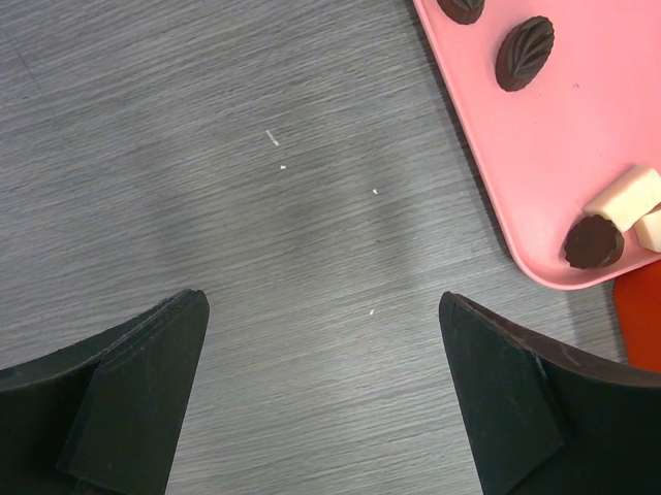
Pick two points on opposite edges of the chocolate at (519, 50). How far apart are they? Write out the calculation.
Actual span ≈ 2.4 cm
Edge pixels: (503, 40), (542, 64)
Span in pixels = √((542 - 503)² + (64 - 40)²) = 46 px
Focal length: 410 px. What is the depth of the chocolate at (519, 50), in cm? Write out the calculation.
Depth = focal length × actual span / span in pixels = 410 × 2.4 / 46 = 21.4 cm
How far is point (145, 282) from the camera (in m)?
0.25
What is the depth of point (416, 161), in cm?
23.2
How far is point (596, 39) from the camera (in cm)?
21.4
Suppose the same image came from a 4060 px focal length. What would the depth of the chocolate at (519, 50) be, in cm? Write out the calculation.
Depth = focal length × actual span / span in pixels = 4060 × 2.4 / 46 = 211.8 cm
